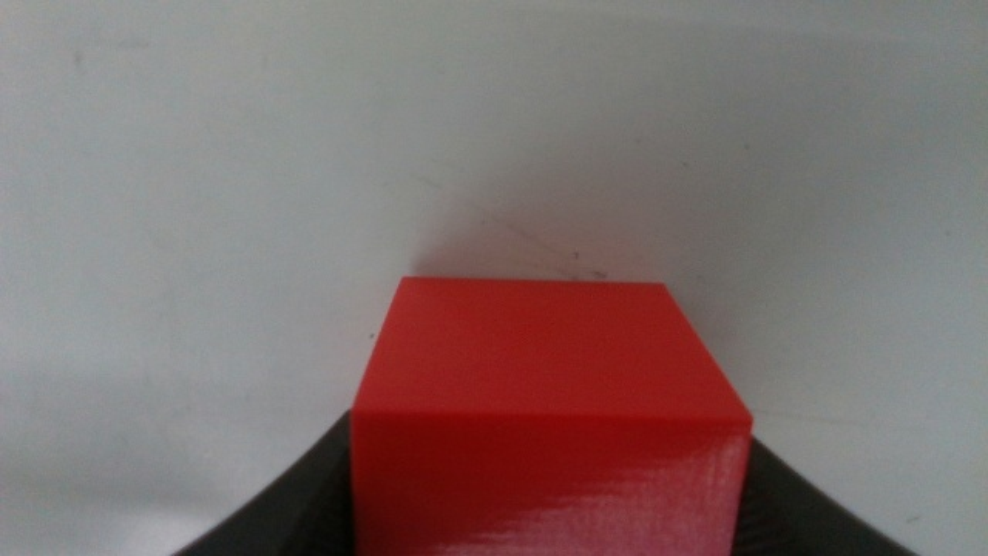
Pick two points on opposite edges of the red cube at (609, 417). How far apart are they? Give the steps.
Actual size ≈ 5.3 cm
Edges: (351, 417), (751, 417)
Apparent size = 751 − 351 = 400 px
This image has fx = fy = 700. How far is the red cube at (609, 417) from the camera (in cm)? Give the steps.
Distance from the camera = focal length × actual size / apparent size = 700 × 5.3 / 400 = 9.3 cm
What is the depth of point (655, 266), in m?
0.14
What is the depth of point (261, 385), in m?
0.15
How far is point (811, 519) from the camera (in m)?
0.08
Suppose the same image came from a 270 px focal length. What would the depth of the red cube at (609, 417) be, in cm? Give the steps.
Distance from the camera = focal length × actual size / apparent size = 270 × 5.3 / 400 = 3.6 cm
